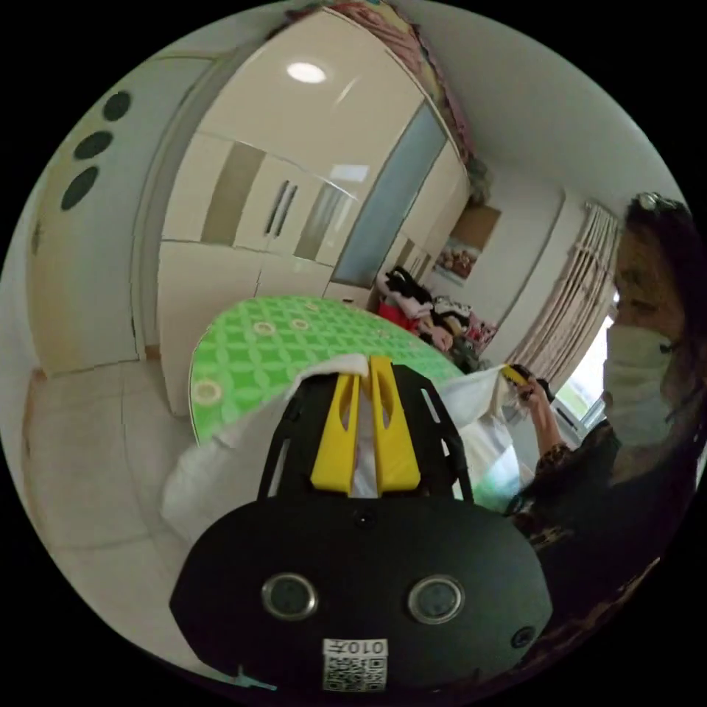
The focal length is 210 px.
**point (514, 249) or point (367, 344) nearer to camera
(1) point (367, 344)
(2) point (514, 249)**
1

**Hey, which is nearer the camera, point (220, 205) or point (216, 346)?
(1) point (220, 205)
(2) point (216, 346)**
2

**Between point (405, 191) and point (315, 292), how far is it?
(1) 1.0 metres
(2) 0.7 metres**
1

**If I'm looking through this camera, how far away is point (465, 264)?
(1) 2.4 metres
(2) 5.1 metres**
1

**What's the distance between point (367, 344) and point (220, 205)?
(1) 0.9 metres
(2) 1.4 metres**
1

**Compute the depth of point (405, 191) in camera coordinates.
(1) 2.7 metres
(2) 5.8 metres
(3) 1.2 metres**
3

**Tell me the distance between point (216, 346) and point (514, 249).
(1) 3.1 metres
(2) 2.0 metres**
1

